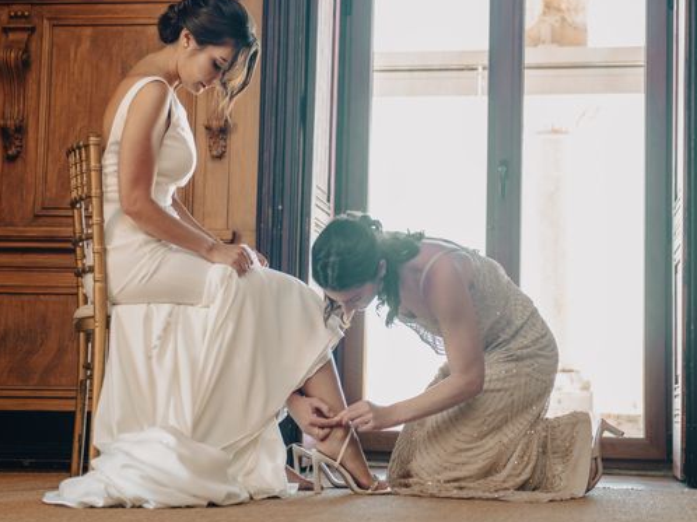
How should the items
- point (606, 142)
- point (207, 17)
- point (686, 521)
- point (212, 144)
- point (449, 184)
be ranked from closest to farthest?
1. point (686, 521)
2. point (207, 17)
3. point (212, 144)
4. point (449, 184)
5. point (606, 142)

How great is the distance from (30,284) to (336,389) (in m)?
1.83

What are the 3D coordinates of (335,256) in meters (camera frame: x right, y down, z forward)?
(-0.03, -0.01, 2.95)

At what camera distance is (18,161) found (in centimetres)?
463

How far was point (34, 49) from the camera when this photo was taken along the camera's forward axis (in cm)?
466

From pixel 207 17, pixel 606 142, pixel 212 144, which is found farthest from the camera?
pixel 606 142

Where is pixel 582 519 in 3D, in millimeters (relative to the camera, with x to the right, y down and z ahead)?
(520, 574, 2663)

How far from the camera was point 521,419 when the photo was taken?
3.25m

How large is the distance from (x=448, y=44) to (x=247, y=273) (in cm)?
293

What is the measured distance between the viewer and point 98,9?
4656mm

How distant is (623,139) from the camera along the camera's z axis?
26.6 feet

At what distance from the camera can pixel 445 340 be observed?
3064mm

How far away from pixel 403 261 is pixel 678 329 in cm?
164

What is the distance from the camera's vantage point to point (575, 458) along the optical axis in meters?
3.21

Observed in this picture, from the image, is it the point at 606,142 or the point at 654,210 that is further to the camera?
the point at 606,142

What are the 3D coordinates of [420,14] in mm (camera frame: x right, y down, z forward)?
(327, -1117, 5421)

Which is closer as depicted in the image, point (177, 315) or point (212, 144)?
point (177, 315)

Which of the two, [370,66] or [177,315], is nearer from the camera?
[177,315]

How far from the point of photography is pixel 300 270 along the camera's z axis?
439cm

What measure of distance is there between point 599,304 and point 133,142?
515 cm

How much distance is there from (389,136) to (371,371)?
61.3 inches

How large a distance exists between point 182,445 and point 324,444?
16.9 inches

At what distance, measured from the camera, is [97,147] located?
3234 millimetres
